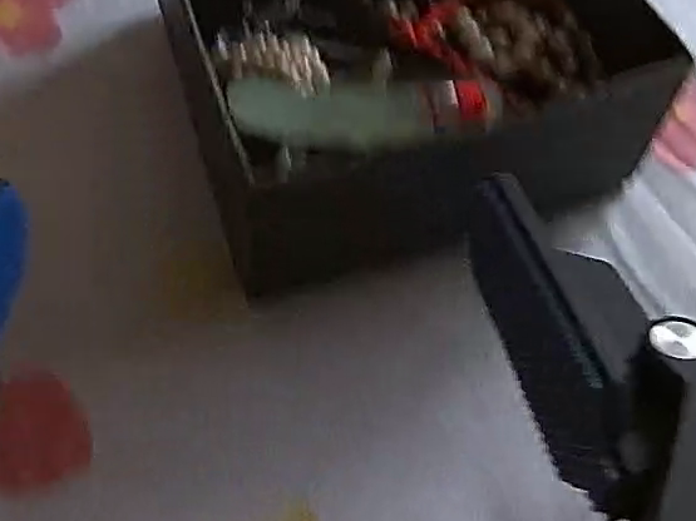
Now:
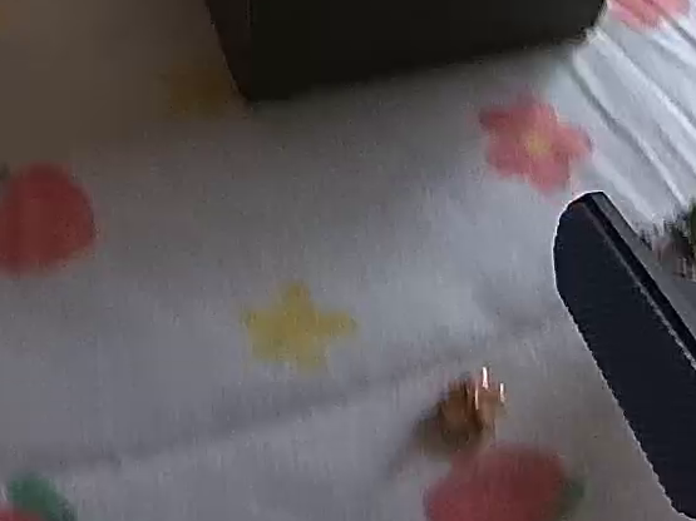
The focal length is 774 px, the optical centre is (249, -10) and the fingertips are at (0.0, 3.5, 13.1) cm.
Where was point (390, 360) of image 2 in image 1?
out of view
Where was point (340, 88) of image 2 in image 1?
[352, 276]
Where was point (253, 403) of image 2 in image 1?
out of view
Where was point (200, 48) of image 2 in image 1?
[201, 230]
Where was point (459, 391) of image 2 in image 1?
out of view
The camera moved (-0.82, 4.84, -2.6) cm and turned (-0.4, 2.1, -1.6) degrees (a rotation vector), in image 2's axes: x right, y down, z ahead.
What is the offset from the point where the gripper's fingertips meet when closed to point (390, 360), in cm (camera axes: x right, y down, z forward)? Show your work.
Same point in image 1: out of view, so can't triangulate
Estimated depth ≈ 16.1 cm
Right of the camera ≈ 3.2 cm
Down from the camera ≈ 8.5 cm
From the fingertips = (right, down, depth) - fingertips = (3.2, 8.5, 16.1) - (0.0, 3.5, 13.1) = (3.2, 5.0, 3.0) cm
Would the fingertips close on that exact spot? no
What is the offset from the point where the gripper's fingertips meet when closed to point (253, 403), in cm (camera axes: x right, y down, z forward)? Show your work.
Same point in image 1: out of view, so can't triangulate
Estimated depth ≈ 15.2 cm
Right of the camera ≈ 0.1 cm
Down from the camera ≈ 9.1 cm
From the fingertips = (right, down, depth) - fingertips = (0.1, 9.1, 15.2) - (0.0, 3.5, 13.1) = (0.1, 5.6, 2.1) cm
Would the fingertips close on that exact spot? no
